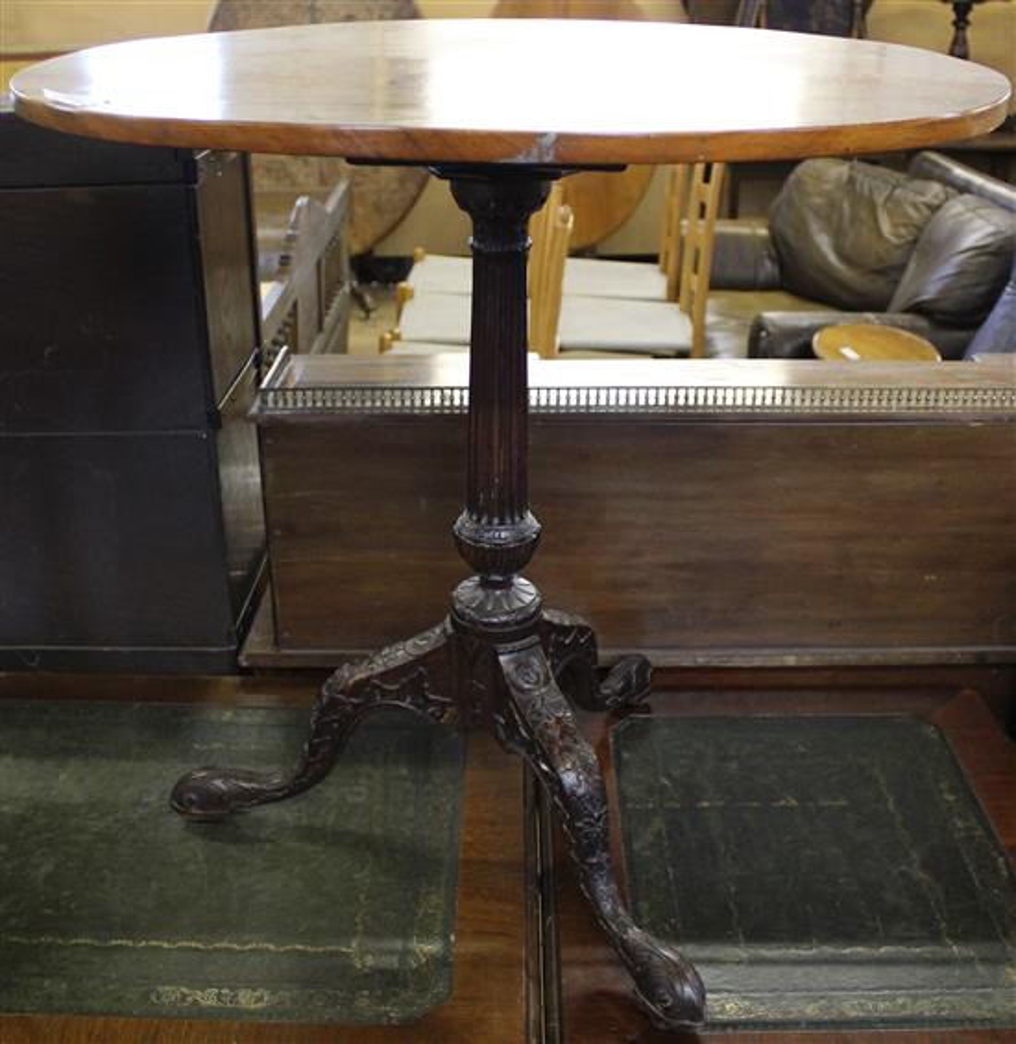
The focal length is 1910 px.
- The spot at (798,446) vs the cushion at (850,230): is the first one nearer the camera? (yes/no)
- Yes
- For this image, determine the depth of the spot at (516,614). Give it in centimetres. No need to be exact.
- Close to 267 centimetres.
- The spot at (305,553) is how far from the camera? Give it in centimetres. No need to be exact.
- That's 294 centimetres.
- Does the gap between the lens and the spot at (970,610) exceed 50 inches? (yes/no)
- Yes
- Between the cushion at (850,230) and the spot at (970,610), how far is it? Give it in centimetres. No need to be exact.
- About 173 centimetres.
